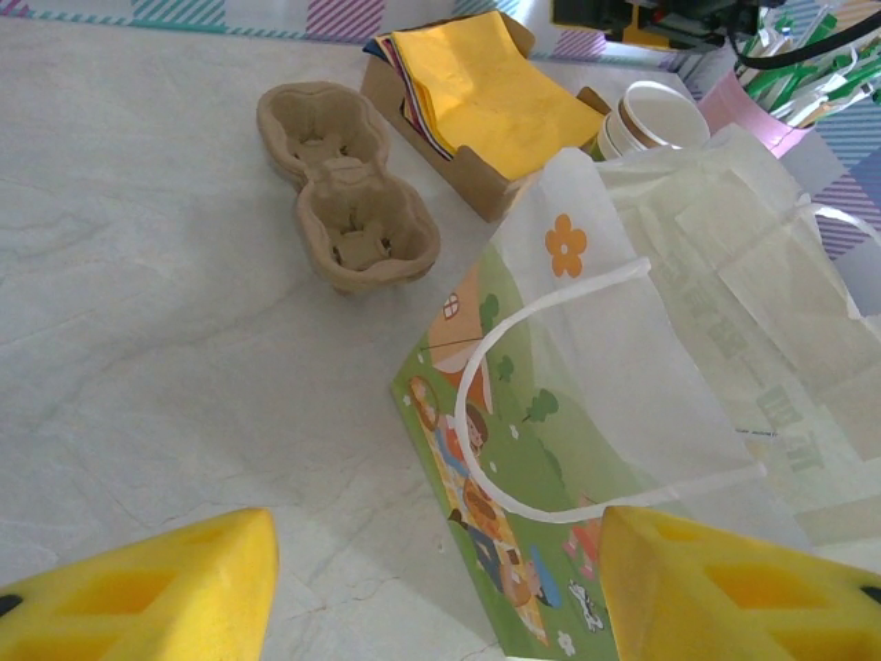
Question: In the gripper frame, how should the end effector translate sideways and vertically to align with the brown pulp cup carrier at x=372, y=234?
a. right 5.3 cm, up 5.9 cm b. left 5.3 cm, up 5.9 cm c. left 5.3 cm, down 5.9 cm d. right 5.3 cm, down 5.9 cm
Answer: c

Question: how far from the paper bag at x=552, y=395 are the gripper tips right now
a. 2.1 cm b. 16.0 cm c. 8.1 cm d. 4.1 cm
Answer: b

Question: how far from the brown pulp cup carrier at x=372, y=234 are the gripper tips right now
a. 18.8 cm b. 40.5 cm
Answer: b

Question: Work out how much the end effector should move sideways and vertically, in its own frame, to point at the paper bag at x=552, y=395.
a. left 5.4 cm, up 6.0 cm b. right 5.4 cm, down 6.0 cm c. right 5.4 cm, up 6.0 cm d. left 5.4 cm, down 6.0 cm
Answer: b

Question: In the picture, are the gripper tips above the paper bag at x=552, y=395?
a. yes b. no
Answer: b

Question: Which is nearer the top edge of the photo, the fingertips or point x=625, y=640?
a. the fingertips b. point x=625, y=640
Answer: a

